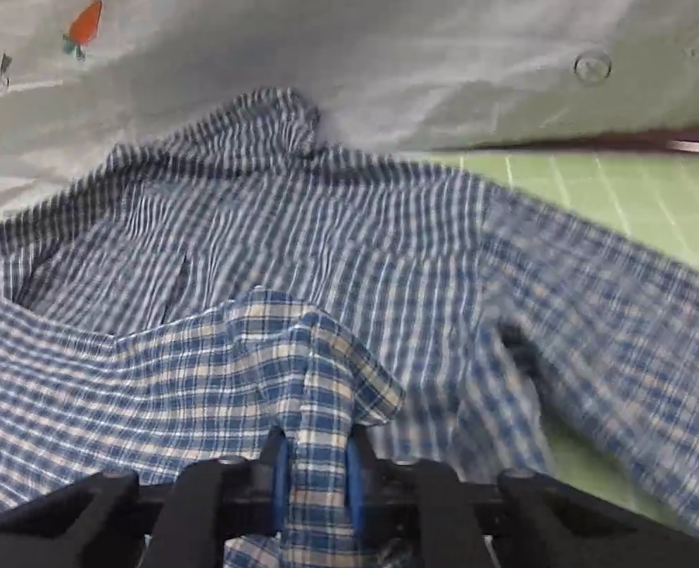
**what's the real distance point <124, 175> to point <436, 326>
Give it in inches.**
Looks like 12.1 inches.

**What is the distance between the camera and point <371, 277>? Give it in inches.**
The camera is 11.6 inches from point <371, 277>.

**Estimate depth: point <124, 175>. Give it in inches.**
That's 16.4 inches.

**How far from the camera would you say point <436, 326> is? Give it in inches.**
10.1 inches.

**Under 20 inches from the camera, point <555, 348>? Return a boolean.**
true

